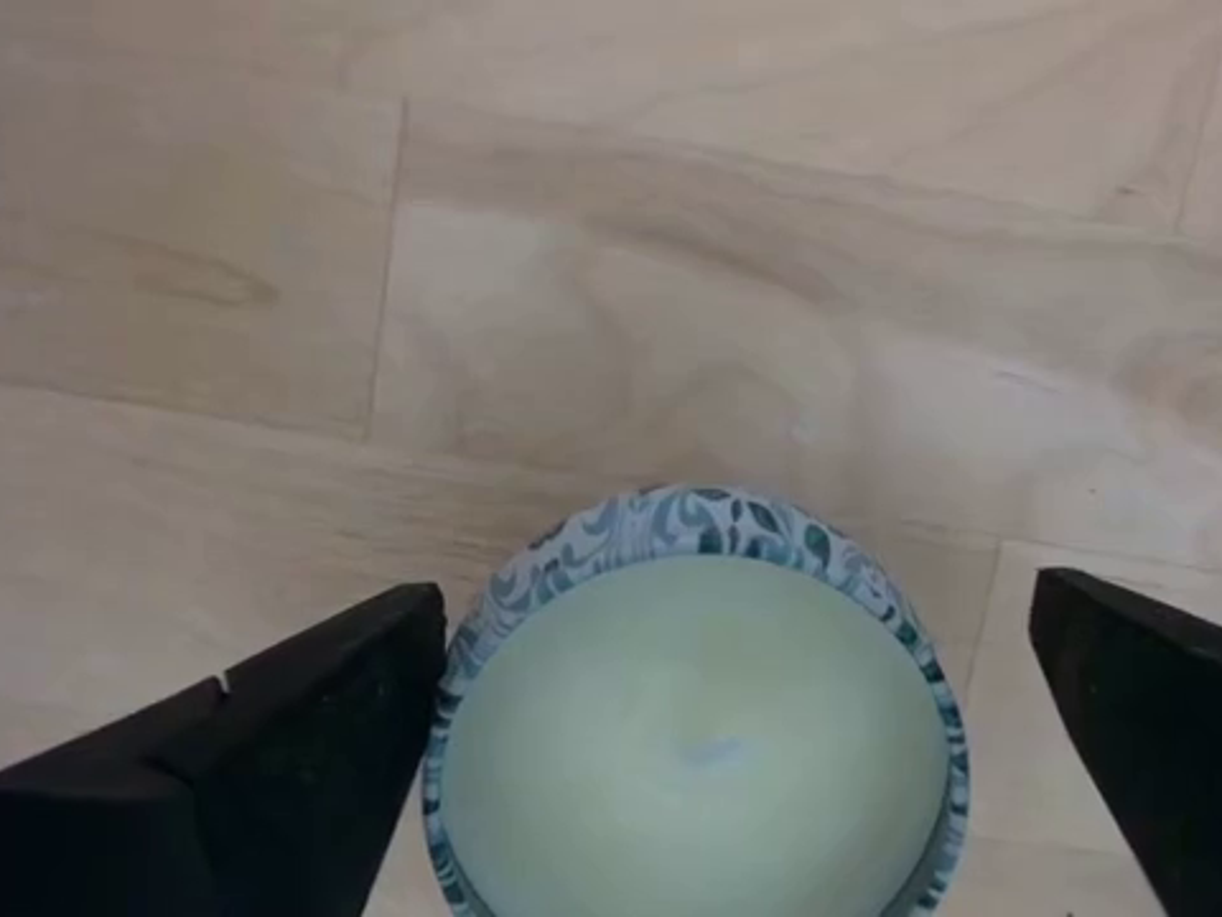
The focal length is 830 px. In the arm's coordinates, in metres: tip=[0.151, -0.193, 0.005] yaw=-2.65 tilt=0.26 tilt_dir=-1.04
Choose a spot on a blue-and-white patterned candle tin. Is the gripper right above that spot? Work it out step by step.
Blue-and-white patterned candle tin: pixel (693, 729)
Spot straight below the gripper: (742, 603)
Error right in the picture ≈ -0.007 m
Error up in the picture ≈ -0.012 m
Picture right, in the arm's axes = (cos(yaw), sin(yaw)) = (cos(-2.65), sin(-2.65)) = (-0.882, -0.472)
Picture up, in the arm's axes = (-sin(yaw), cos(yaw)) = (0.472, -0.882)
Move = error right · picture right + error up · picture up = -0.007 · (-0.882, -0.472) + (-0.012) · (0.472, -0.882) = (0.001, 0.014) m
New position = tip + move = (0.151, -0.193) + (0.001, 0.014) = (0.152, -0.179) m
Distance to move = √(0.001² + 0.014²) = 0.014 m
Lined up (within 0.02 m)? 0.014 < 0.02, so yes
